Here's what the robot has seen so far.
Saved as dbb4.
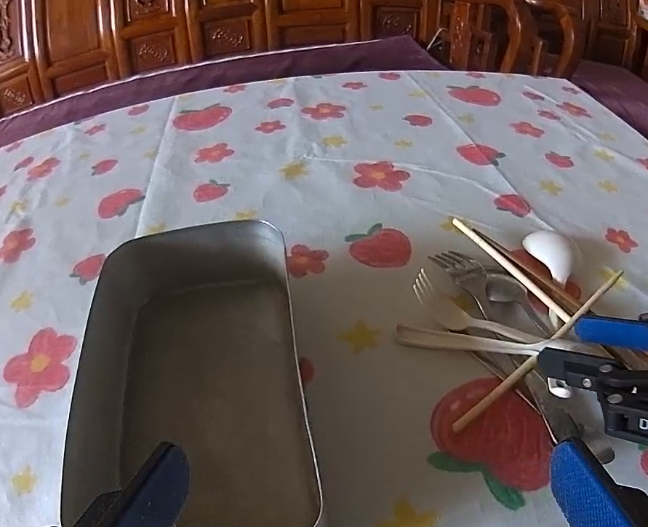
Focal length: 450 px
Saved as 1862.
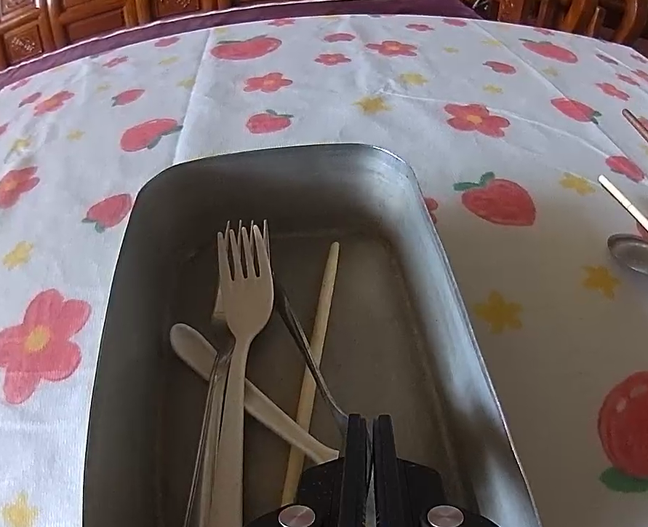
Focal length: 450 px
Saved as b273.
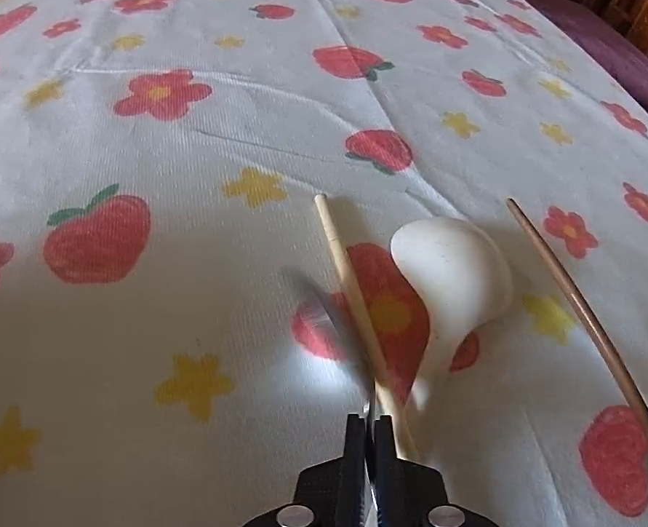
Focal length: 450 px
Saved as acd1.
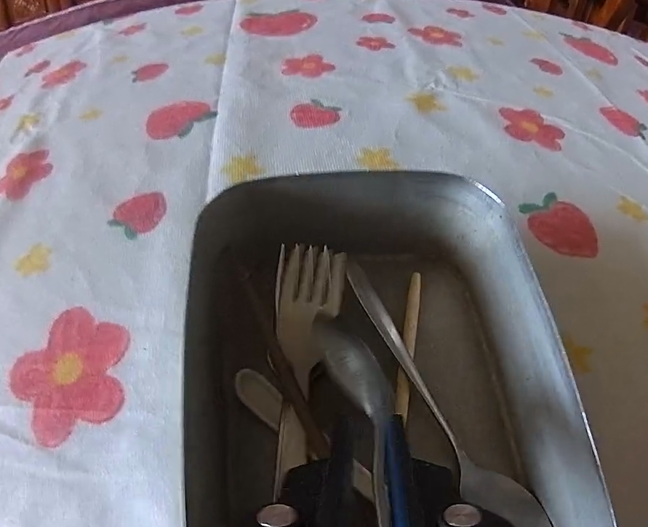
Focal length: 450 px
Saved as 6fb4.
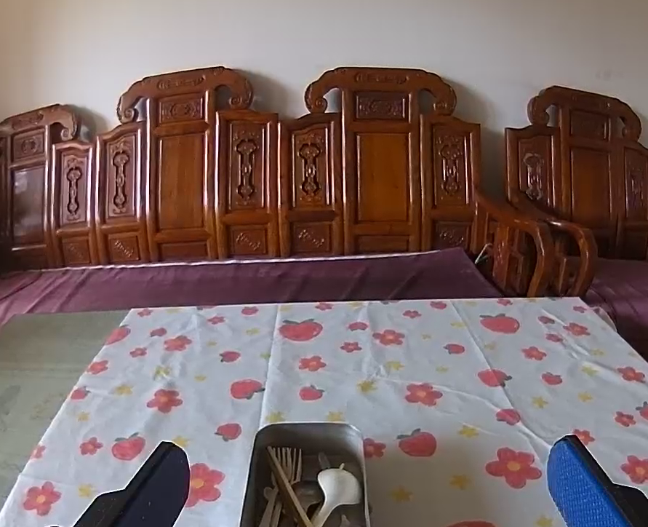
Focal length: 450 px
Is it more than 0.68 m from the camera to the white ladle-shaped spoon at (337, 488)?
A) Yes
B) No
B)
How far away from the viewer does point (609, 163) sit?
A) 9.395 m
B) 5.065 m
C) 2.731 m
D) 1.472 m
D)
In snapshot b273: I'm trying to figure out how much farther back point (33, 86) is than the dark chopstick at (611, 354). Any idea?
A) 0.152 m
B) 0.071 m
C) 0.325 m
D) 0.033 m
B)
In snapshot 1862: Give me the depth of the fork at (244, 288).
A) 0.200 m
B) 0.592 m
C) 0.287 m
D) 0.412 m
A)
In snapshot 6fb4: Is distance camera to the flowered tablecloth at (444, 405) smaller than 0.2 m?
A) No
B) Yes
A)
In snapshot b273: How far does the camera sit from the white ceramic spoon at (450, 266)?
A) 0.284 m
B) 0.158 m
B)
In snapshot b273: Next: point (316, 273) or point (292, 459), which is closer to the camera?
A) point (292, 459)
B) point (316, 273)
A)
